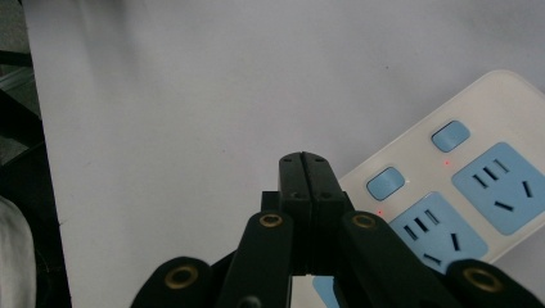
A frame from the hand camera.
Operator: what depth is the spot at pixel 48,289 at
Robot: 27.1 cm
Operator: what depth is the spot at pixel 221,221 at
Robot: 18.1 cm
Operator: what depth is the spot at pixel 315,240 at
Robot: 7.6 cm
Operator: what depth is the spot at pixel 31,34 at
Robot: 27.0 cm
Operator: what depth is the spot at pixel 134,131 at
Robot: 21.5 cm
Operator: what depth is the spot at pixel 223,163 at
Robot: 19.3 cm
